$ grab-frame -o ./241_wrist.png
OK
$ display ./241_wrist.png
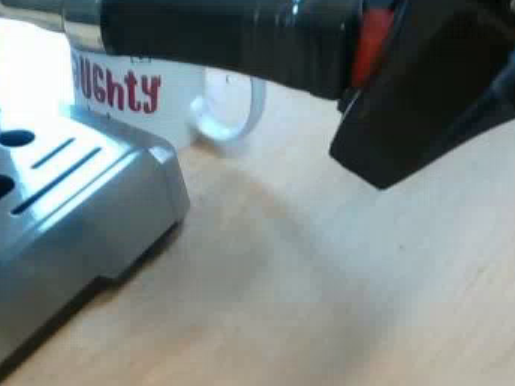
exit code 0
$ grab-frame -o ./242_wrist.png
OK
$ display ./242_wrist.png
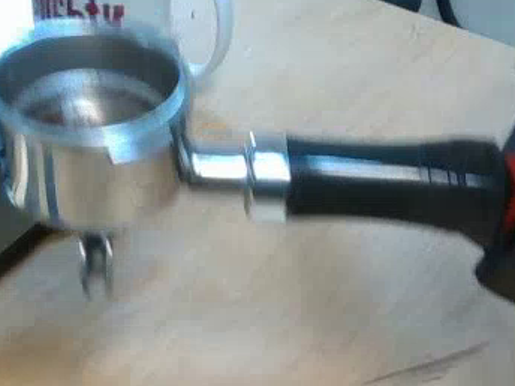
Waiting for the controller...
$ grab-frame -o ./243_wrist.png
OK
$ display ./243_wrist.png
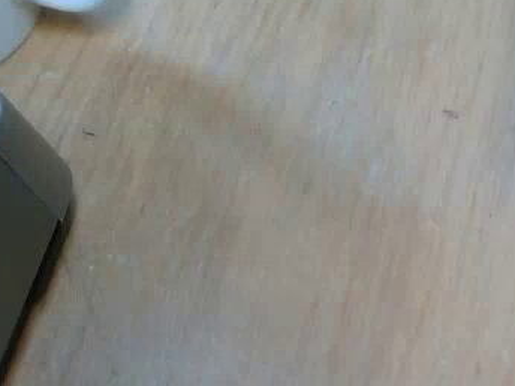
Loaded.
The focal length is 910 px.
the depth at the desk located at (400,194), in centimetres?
Looks like 27.7 centimeters.
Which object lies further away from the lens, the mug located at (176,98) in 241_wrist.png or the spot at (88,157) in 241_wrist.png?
The mug located at (176,98) in 241_wrist.png, it's more distant.
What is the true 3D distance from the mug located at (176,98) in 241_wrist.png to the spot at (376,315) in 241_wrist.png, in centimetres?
It comes to 17.8 centimeters.
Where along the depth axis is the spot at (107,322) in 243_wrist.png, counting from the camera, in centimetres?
26.1 centimeters from the camera.
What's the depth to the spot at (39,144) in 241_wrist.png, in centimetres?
The camera is 45.8 centimeters from the spot at (39,144) in 241_wrist.png.
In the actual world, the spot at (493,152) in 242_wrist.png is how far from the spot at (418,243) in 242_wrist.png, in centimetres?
That's roughly 18.4 centimeters.
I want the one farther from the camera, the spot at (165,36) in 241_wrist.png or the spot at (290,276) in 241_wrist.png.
Probably the spot at (290,276) in 241_wrist.png.
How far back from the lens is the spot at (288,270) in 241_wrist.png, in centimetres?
I'd estimate 48.1 centimeters.
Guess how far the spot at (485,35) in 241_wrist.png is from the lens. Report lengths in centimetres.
I'd say 21.6 centimeters.
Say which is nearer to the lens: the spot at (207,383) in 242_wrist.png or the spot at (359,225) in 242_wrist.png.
Closer: the spot at (207,383) in 242_wrist.png
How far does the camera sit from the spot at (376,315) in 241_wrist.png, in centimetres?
Depth: 45.8 centimeters.
